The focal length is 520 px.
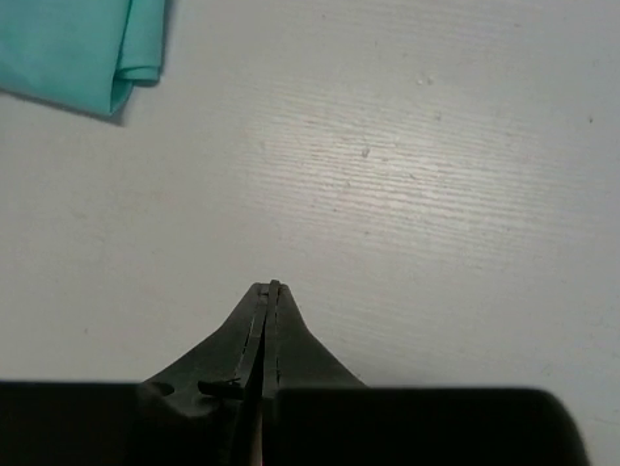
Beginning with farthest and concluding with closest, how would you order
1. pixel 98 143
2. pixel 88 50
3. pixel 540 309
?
pixel 98 143
pixel 88 50
pixel 540 309

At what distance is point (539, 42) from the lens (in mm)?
297

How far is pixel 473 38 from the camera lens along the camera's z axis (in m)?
0.305

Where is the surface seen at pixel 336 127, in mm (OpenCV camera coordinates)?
(16, -64, 317)

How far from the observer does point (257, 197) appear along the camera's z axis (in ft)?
1.062

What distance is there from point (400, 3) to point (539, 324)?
0.206 m

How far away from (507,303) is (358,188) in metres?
0.107

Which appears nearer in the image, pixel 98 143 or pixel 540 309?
pixel 540 309

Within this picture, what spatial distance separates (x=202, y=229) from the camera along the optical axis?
32.9cm

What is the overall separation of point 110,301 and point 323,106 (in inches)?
7.42

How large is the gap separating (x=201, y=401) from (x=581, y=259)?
27.0 cm

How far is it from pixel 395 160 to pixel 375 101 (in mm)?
39

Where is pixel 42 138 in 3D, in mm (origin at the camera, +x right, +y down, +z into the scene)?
(-191, -67, 359)

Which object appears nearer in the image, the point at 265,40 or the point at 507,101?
the point at 507,101

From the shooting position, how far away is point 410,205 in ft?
0.998

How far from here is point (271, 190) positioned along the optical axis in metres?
0.322

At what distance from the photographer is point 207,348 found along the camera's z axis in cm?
9.4

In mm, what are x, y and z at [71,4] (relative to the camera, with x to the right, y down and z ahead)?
(-155, -148, 327)

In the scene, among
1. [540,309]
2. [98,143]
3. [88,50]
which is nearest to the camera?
[540,309]

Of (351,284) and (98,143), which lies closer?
(351,284)

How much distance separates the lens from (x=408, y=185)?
0.305 metres

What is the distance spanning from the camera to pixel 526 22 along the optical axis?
11.81 inches

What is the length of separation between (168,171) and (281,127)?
3.17 inches
